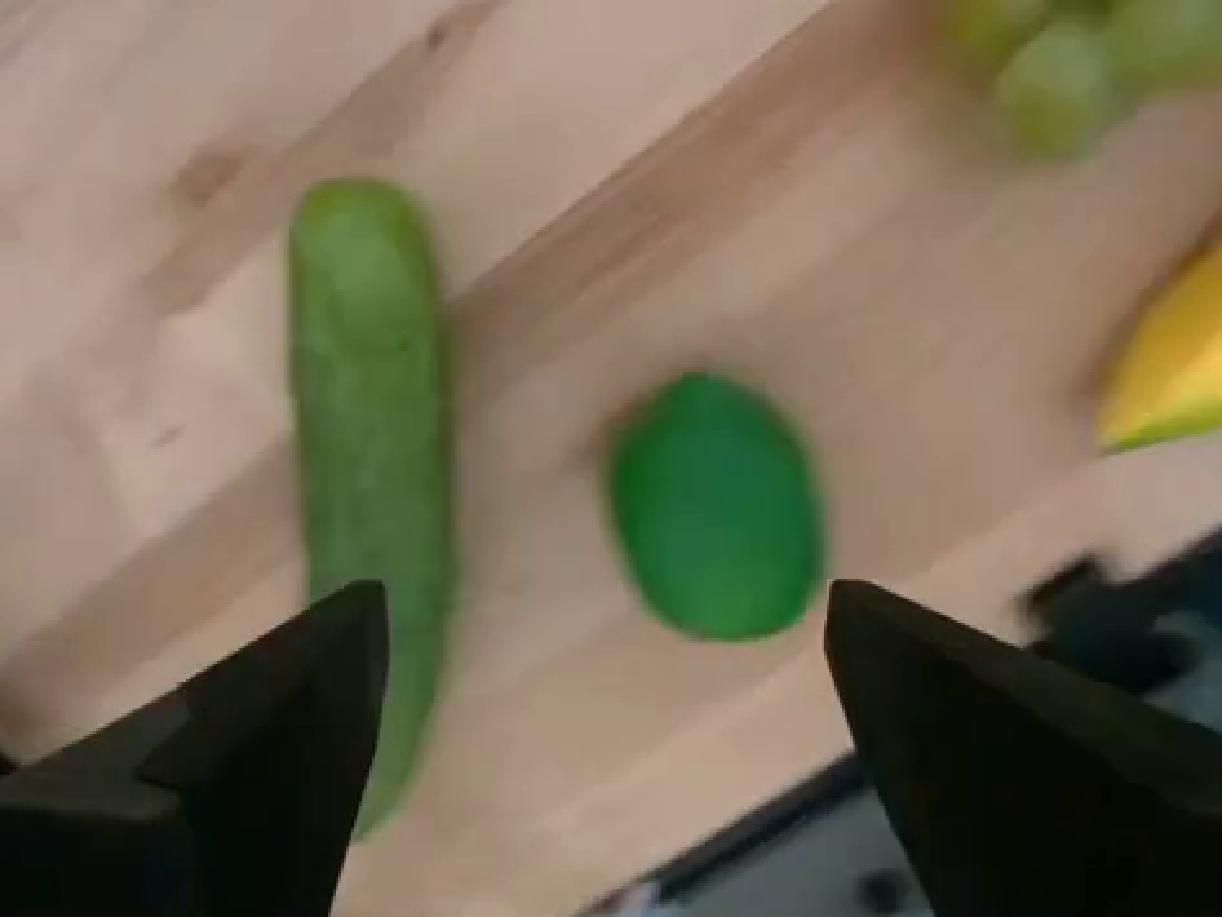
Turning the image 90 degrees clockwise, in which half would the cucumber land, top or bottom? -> Top
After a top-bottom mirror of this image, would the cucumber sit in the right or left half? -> Left
